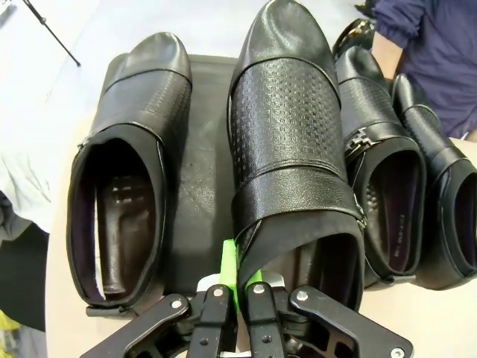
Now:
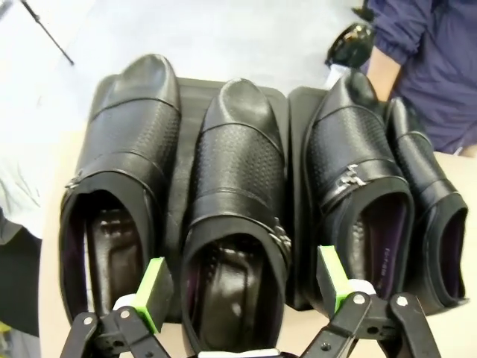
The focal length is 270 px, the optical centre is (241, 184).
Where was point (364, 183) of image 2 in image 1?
[374, 142]
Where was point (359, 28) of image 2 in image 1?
[363, 23]
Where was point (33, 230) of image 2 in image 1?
[42, 226]
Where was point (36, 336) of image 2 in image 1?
[43, 331]
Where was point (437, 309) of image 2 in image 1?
[456, 279]
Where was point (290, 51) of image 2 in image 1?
hidden
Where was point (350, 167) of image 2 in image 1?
[360, 129]
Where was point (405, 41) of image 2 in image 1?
[405, 24]
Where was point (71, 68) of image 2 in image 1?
[78, 68]
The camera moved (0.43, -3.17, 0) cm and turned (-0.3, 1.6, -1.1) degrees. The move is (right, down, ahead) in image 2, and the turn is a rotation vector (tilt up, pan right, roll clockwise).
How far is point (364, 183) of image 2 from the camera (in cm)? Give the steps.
Same point in image 1: (374, 142)
Lens distortion: too large to triangulate
Depth by eye ~ 20.0 cm
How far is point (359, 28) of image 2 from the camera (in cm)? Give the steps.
Same point in image 1: (363, 23)
Lens distortion: too large to triangulate
Depth by eye ~ 158.7 cm
